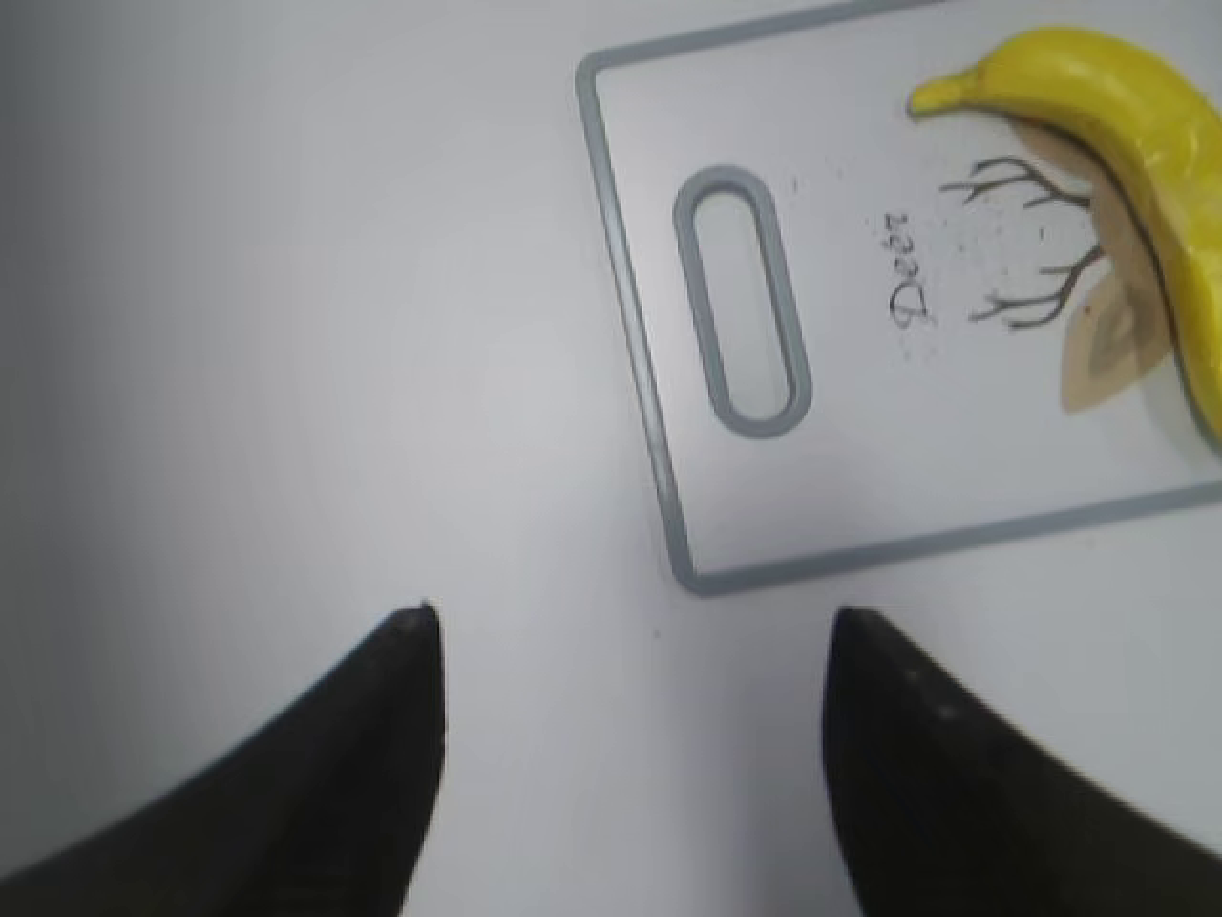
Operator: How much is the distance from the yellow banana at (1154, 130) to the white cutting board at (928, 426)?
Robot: 13.0 cm.
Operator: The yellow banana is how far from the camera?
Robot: 33.8 cm.
